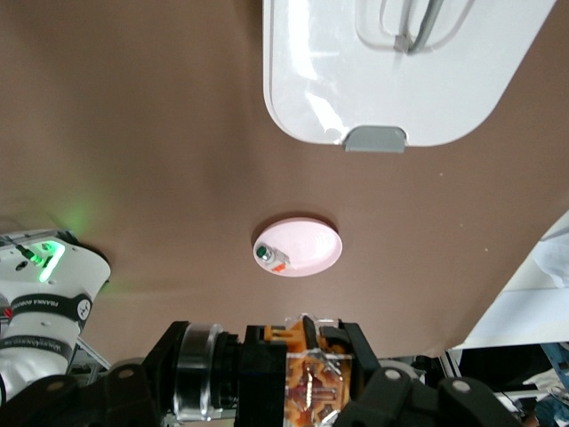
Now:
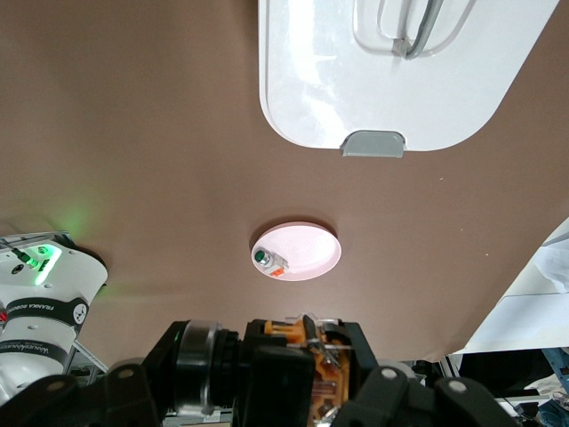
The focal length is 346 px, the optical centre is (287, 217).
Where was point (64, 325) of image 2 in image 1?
[69, 320]
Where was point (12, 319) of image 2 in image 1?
[17, 315]
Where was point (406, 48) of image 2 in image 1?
[408, 44]
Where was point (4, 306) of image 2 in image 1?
[8, 302]
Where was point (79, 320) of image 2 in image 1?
[83, 316]
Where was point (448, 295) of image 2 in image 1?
[448, 290]
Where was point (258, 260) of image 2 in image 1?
[259, 256]
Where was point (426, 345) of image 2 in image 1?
[426, 340]
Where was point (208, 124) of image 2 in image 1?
[211, 121]
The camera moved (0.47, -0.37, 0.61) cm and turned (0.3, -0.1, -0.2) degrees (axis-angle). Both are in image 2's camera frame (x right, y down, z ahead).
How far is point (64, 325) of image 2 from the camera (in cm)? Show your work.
Match in image 1: (69, 320)
Lens distortion: small
Without the rotation = (69, 320) rotated by (-0.3, 0.1, 0.2) degrees = (69, 321)
Parallax in x = 69 - 64 = 5 px, too small to triangulate
Estimated depth ≈ 59.7 cm
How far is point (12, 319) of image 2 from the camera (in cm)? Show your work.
Match in image 1: (17, 315)
Lens distortion: small
Without the rotation = (17, 315) rotated by (-0.3, 0.1, 0.2) degrees = (17, 316)
Parallax in x = 17 - 12 = 5 px, too small to triangulate
Estimated depth ≈ 57.2 cm
